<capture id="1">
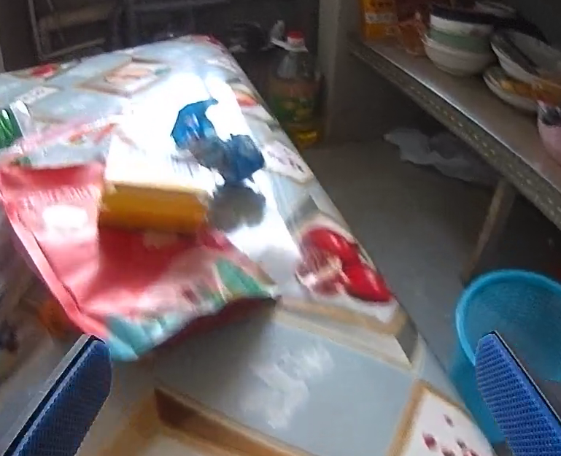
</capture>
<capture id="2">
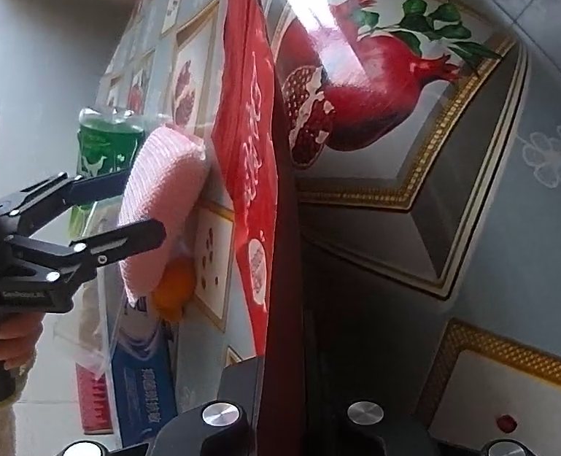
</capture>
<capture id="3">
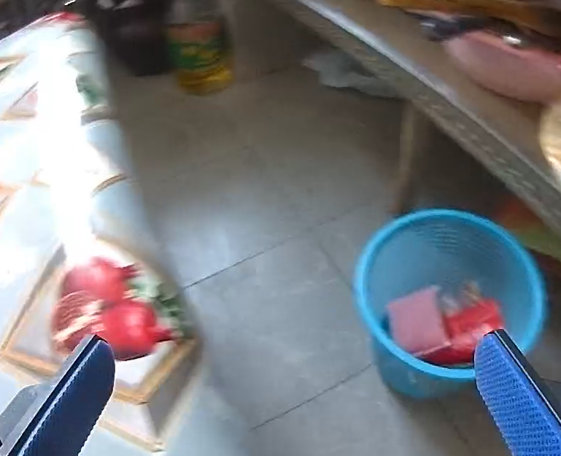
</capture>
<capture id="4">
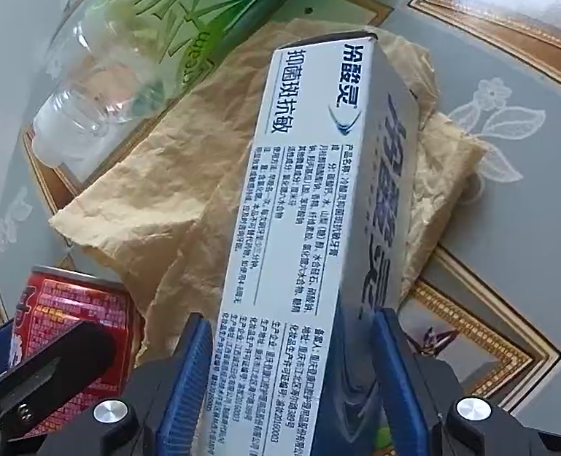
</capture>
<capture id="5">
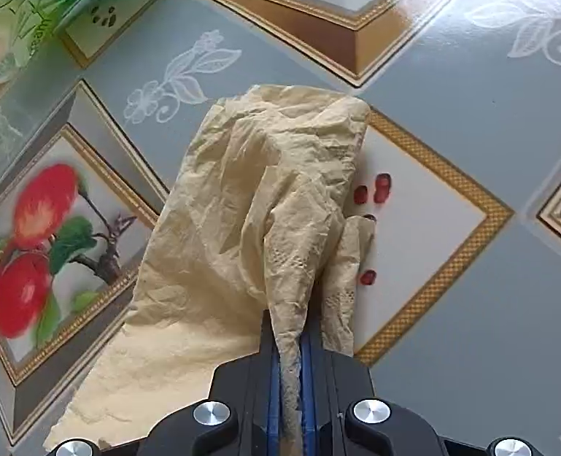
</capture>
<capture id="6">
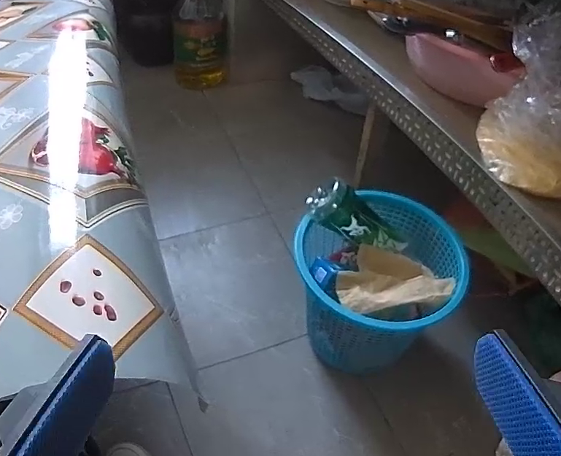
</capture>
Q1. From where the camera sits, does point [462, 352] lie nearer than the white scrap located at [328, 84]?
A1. Yes

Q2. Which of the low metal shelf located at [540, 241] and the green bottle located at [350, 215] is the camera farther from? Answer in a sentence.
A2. In terms of distance to the camera, between the low metal shelf located at [540, 241] and the green bottle located at [350, 215] the larger belongs to the green bottle.

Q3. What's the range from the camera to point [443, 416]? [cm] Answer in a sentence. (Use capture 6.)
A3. Measured from the camera, point [443, 416] is 65.3 cm away.

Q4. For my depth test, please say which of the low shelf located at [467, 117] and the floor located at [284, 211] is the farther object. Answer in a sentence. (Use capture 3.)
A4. Seen from the camera, of the low shelf located at [467, 117] and the floor located at [284, 211] the further one is the floor.

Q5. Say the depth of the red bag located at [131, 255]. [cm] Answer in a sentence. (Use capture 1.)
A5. The estimated depth of the red bag located at [131, 255] from the camera is 26.3 cm.

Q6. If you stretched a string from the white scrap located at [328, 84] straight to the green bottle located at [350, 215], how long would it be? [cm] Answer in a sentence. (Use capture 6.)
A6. The segment joining the white scrap located at [328, 84] and the green bottle located at [350, 215] has a length of 77.9 cm.

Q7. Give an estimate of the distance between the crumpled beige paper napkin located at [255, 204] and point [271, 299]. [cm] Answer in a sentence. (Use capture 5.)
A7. The crumpled beige paper napkin located at [255, 204] and point [271, 299] sit about 2.8 cm from each other.

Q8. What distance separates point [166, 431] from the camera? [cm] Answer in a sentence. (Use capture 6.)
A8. The range from the camera to point [166, 431] is 62.2 cm.

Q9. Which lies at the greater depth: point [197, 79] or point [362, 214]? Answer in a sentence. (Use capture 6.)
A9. From the camera's viewpoint, the farther of point [197, 79] and point [362, 214] is point [197, 79].

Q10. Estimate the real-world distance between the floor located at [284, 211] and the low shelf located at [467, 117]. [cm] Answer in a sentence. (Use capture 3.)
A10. A straight line from the floor located at [284, 211] to the low shelf located at [467, 117] would be 46.6 cm long.

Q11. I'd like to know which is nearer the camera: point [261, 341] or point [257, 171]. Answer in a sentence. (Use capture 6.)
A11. For point [261, 341] versus point [257, 171], closer to the camera is point [261, 341].

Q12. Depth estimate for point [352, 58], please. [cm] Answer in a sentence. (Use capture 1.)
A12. Looking through the camera, point [352, 58] is about 117.4 cm away.

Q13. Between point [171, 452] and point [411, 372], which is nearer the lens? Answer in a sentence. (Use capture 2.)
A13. Of point [411, 372] and point [171, 452], the lower depth value goes to point [171, 452].

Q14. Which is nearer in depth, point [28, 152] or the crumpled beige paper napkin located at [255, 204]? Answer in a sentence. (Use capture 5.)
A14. Looking at point [28, 152] and the crumpled beige paper napkin located at [255, 204], the camera sits closer to the crumpled beige paper napkin located at [255, 204].

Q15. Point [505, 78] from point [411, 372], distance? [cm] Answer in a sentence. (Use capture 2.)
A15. The distance of point [505, 78] from point [411, 372] is about 9.9 cm.

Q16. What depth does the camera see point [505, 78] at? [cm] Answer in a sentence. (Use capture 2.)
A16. The camera is separated from point [505, 78] by 13.0 cm.

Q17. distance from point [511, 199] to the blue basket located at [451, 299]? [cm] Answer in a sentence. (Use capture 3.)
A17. The actual distance between point [511, 199] and the blue basket located at [451, 299] is close to 23.9 cm.

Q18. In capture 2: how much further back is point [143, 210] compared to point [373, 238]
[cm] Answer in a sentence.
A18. How much farther point [143, 210] is than point [373, 238] from the camera: 12.8 cm.

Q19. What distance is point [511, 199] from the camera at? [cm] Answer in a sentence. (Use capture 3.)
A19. In camera coordinates, point [511, 199] has a depth of 73.5 cm.

